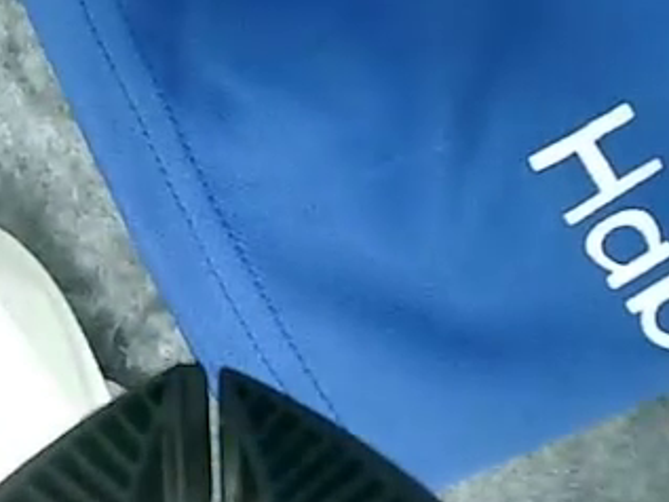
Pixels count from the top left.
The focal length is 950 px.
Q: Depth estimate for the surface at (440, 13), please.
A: 0.177 m
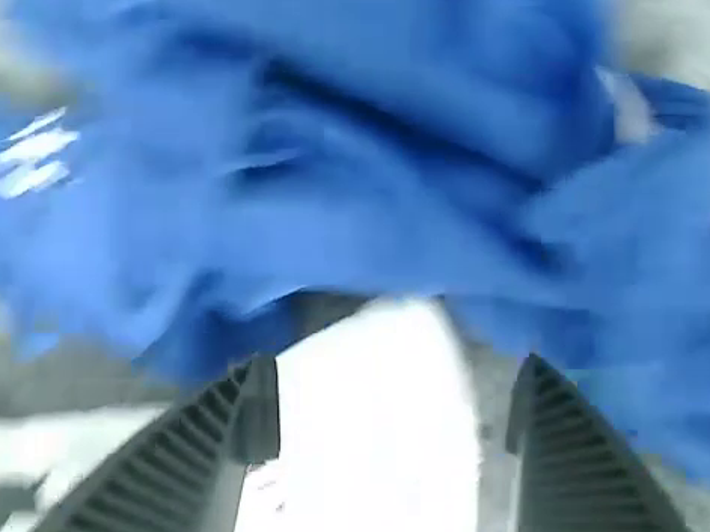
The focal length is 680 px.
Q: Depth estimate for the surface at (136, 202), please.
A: 0.232 m
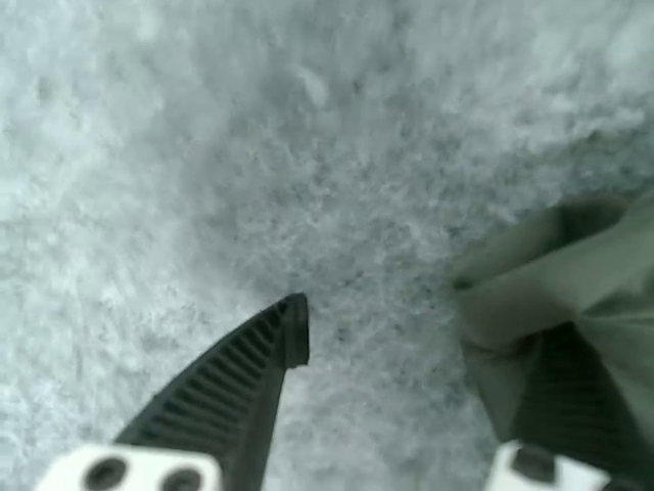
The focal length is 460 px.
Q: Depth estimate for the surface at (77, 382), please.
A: 0.133 m
